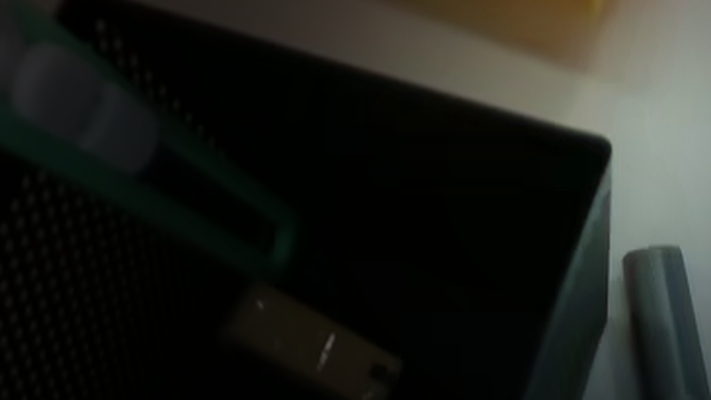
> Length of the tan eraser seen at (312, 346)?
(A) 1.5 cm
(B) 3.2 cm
(B)
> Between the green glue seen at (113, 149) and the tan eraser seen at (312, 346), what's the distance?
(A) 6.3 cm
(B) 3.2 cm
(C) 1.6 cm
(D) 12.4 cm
(A)
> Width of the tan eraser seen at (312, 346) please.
1.2 cm
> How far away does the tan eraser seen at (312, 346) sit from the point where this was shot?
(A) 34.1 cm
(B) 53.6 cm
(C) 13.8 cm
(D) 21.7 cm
(D)
